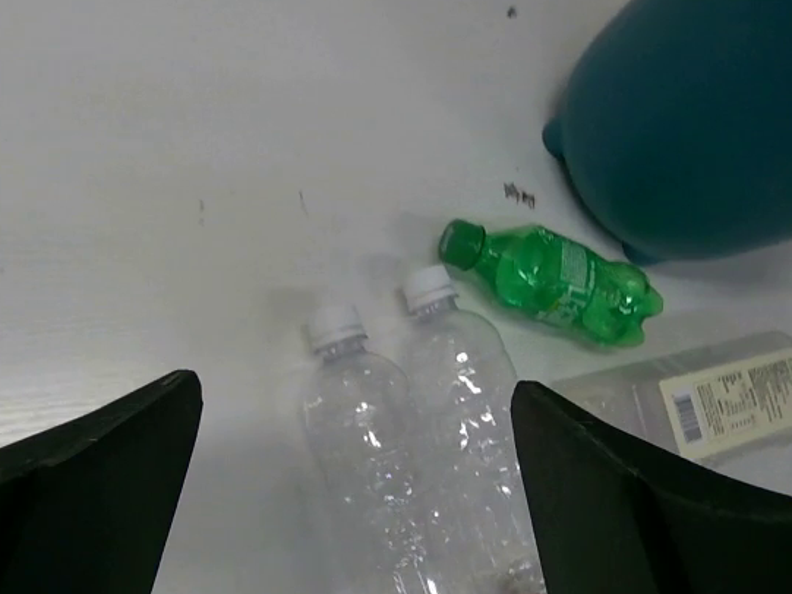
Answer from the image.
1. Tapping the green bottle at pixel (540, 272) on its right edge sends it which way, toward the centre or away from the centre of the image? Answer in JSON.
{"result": "toward the centre"}
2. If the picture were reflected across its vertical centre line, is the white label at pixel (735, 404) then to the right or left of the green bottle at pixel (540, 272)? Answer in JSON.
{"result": "left"}
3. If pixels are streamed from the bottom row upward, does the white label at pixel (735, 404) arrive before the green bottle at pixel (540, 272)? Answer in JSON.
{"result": "yes"}
